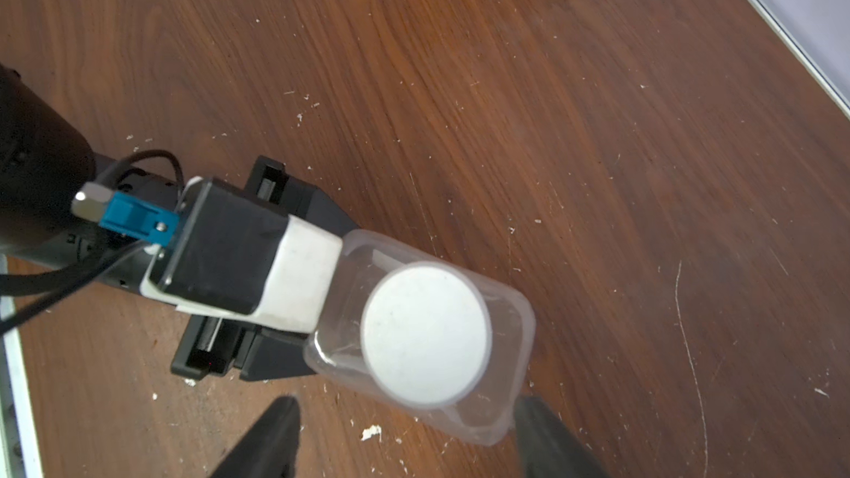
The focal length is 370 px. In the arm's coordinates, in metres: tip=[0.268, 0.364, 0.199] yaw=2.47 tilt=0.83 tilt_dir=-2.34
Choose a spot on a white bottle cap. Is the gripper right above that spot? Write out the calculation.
White bottle cap: at (426, 321)
Going straight down, the gripper lands at: (389, 409)
Offset right in the image ≈ 0.011 m
Offset up in the image ≈ 0.023 m
Image right, in the arm's axes = (cos(yaw), sin(yaw)) = (cos(2.47), sin(2.47)) = (-0.783, 0.622)
Image up, in the arm's axes = (-sin(yaw), cos(yaw)) = (-0.622, -0.783)
Move = offset right * image right + offset up * image up = 0.011 * (-0.783, 0.622) + 0.023 * (-0.622, -0.783) = (-0.023, -0.011) m
Goal = tip + move = (0.268, 0.364) + (-0.023, -0.011) = (0.245, 0.353) m
Length of the move = sqrt((-0.023)^2 + (-0.011)^2) = 0.025 m
Lined up (within 0.02 m)? 0.025 >= 0.02, so no
